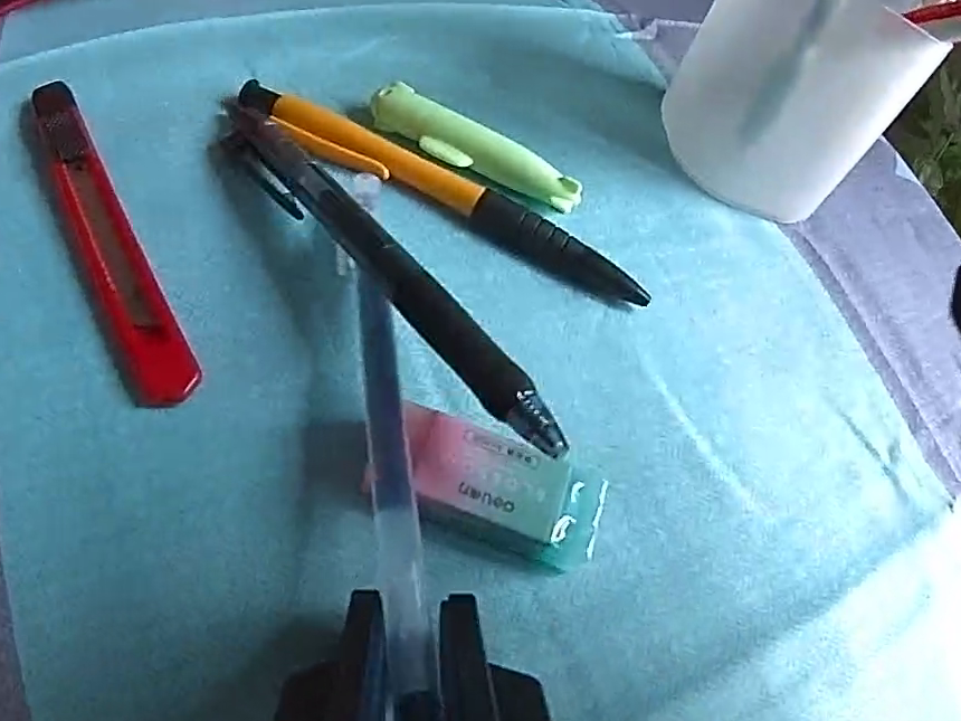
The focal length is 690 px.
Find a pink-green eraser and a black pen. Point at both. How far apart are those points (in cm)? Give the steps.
Pink-green eraser: at (510, 501), depth ~ 13.2 cm
Black pen: at (409, 283), depth ~ 13.5 cm
Offset across the image ~ 4.8 cm
Depth offset = 13.5 - 13.2 = 0.3 cm
Straight-line distance = sqrt(offset across the image**2 + depth offset**2) = sqrt(4.8**2 + 0.3**2) = 4.8 cm
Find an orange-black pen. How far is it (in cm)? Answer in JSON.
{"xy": [420, 177], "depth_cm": 17.5}
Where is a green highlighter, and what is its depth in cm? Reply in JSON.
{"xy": [476, 151], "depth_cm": 18.1}
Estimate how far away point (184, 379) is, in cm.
13.8
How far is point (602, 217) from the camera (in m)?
0.191
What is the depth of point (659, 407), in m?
0.163
